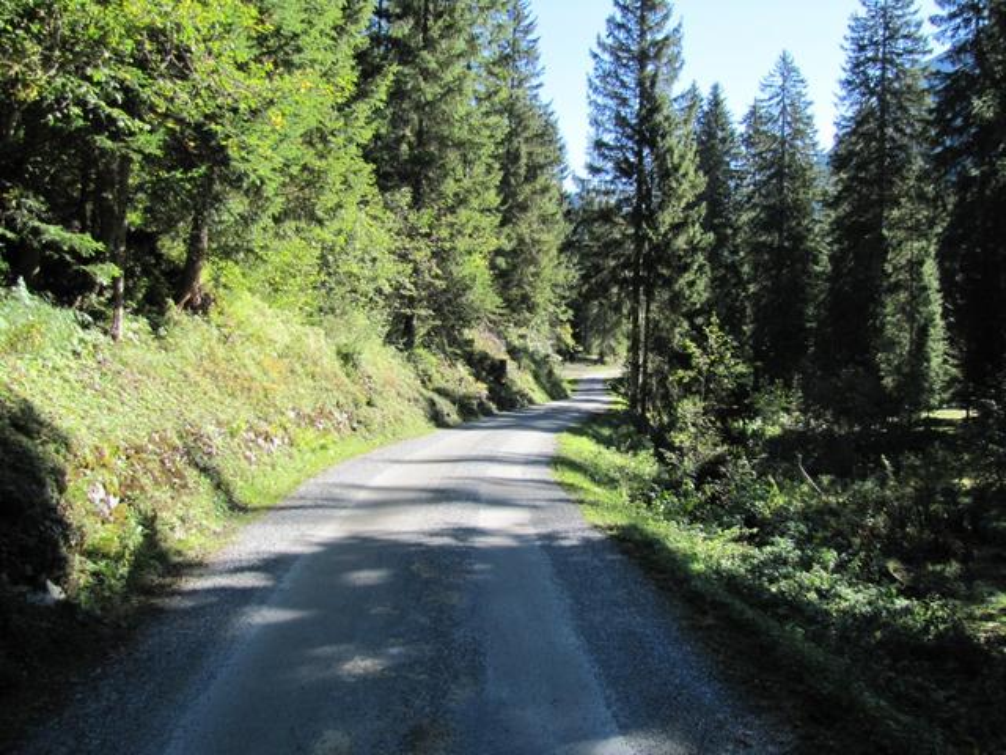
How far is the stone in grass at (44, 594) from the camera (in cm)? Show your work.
Edges: (27, 595), (66, 595)
Actual span ≈ 30.9 cm
Span in pixels = 66 - 27 = 39 px
Focal length ≈ 690 px
Distance from the camera = focal length * actual span / span in pixels = 690 * 30.9 / 39 = 546.7 cm
